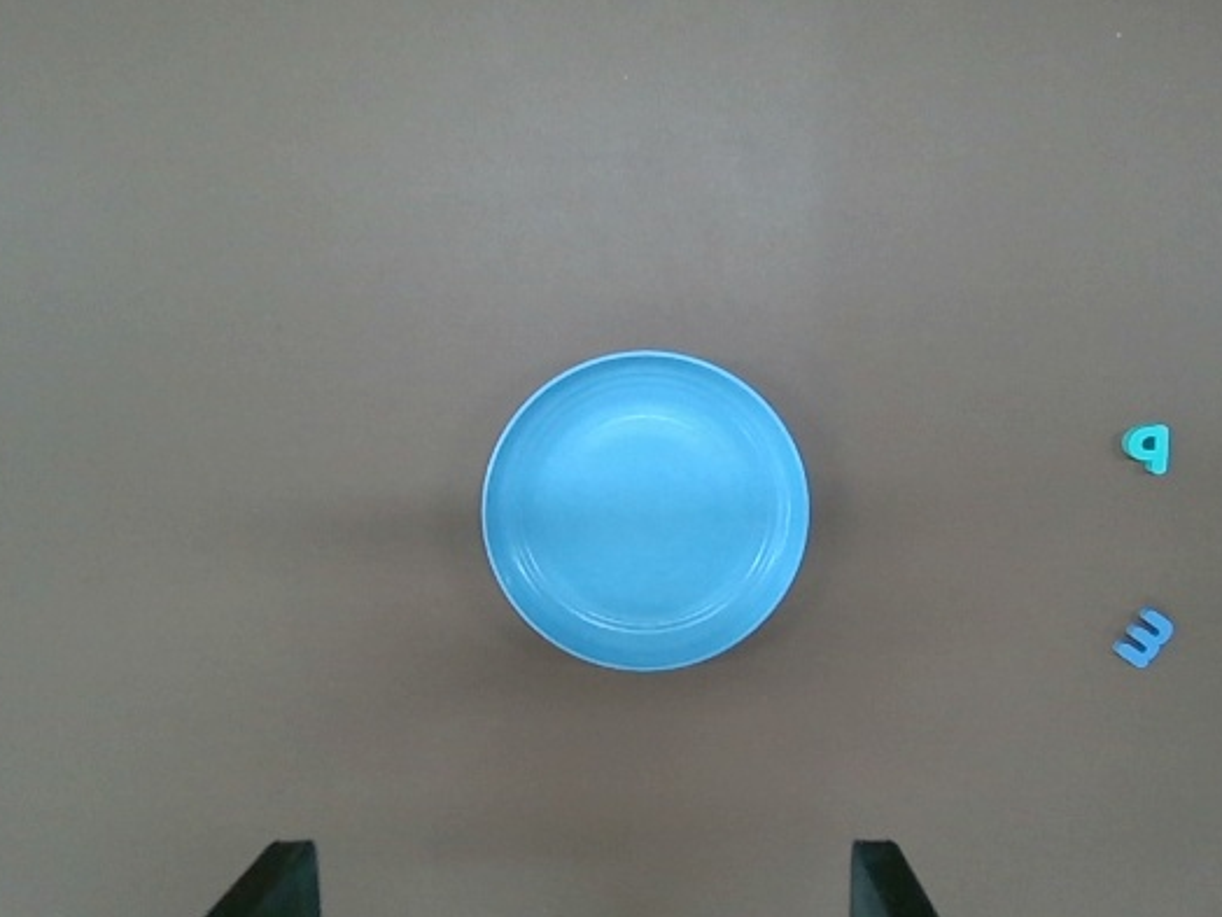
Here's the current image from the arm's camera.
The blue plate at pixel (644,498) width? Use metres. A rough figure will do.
0.20
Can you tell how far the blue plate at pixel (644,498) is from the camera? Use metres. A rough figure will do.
0.56
